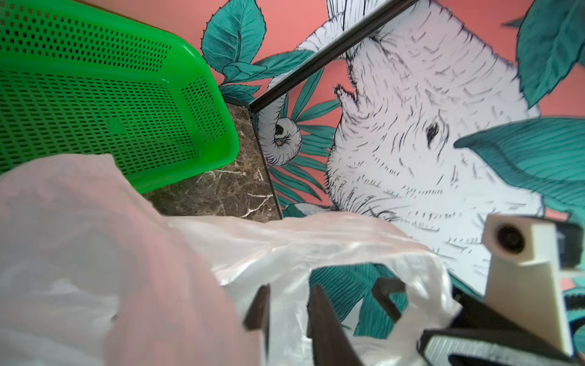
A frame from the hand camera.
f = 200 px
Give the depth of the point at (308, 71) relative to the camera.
67 cm
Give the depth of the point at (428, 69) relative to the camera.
52 cm
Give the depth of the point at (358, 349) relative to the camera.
16 cm
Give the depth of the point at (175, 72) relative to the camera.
47 cm
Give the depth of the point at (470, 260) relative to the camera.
49 cm
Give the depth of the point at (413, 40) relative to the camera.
53 cm
